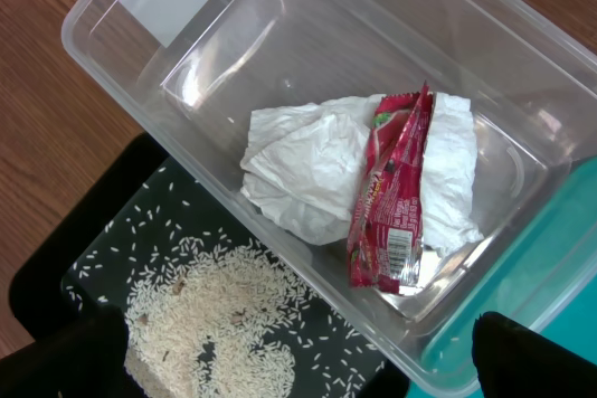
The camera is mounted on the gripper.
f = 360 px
### Need the left-right offset of the small red printed wrapper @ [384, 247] wrt the fingertips.
Right 0.054m.

### With 0.3m more along my pointing direction, would I still be short of the small red printed wrapper? Return a boolean.
False

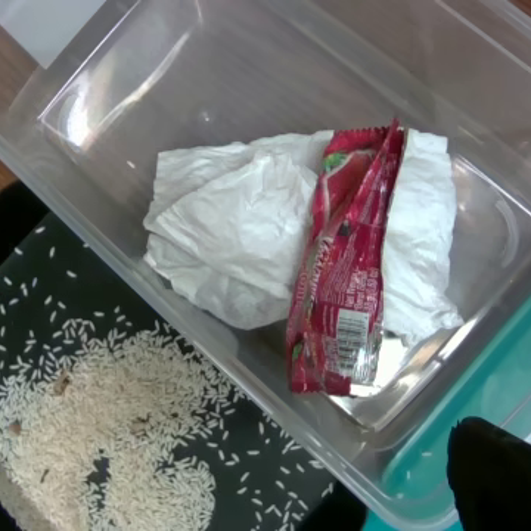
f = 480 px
### Need the left-right offset of the red wrapper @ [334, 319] wrt the fingertips.
Right 0.056m.

### With 0.07m more along my pointing direction, would I still be short of the red wrapper? Return a boolean.
True

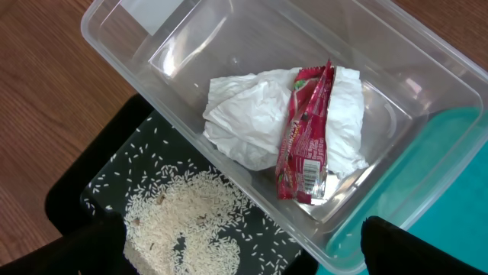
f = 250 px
### Need the left-right offset of the small red printed wrapper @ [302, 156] wrt the fingertips.
Right 0.056m.

### With 0.07m more along my pointing direction, would I still be short of the small red printed wrapper? Return a boolean.
True

